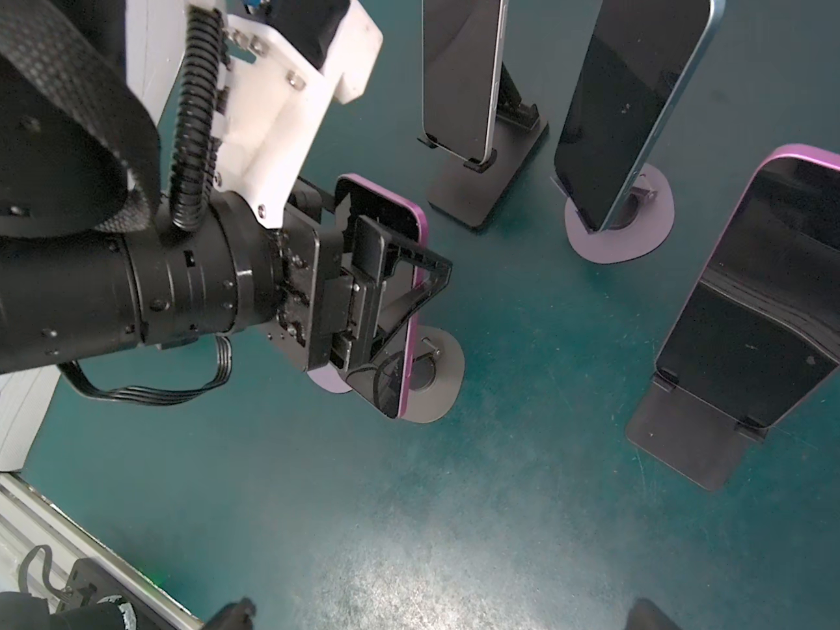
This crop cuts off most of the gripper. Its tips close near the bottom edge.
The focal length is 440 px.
How far off is the silver-edged phone seen at <460, 73> from the hand's fingertips? Measure in centimetres. Round it. Use a full sentence. -> The separation between the fingertips and the silver-edged phone seen at <460, 73> measures 35 cm.
The round grey stand seen at <437, 383> closer than 15 cm to the fingertips? Return a boolean. -> false
Say whether the blue-edged phone seen at <629, 101> is less than 50 cm from the pincer tips. Return a boolean. -> true
How far would the fingers have to move in a straight line to touch the dark rectangular stand seen at <683, 440>? Measure in centimetres. Round it. Reply in plain English. -> Straight-line range from the fingertips to the dark rectangular stand seen at <683, 440>: 28 cm.
